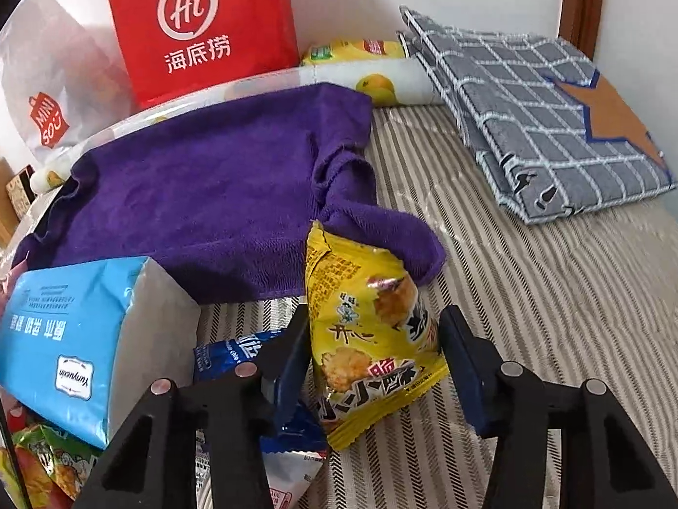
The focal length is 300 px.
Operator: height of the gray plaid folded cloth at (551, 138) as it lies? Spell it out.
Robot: eighty-five millimetres
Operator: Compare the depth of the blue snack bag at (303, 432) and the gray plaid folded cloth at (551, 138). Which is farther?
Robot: the gray plaid folded cloth
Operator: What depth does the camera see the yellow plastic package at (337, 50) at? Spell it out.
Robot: three hundred twenty-nine millimetres
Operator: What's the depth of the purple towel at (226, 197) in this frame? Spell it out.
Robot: two hundred one millimetres
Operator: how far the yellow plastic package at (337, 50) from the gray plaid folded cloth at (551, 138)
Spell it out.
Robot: two hundred seventy-six millimetres
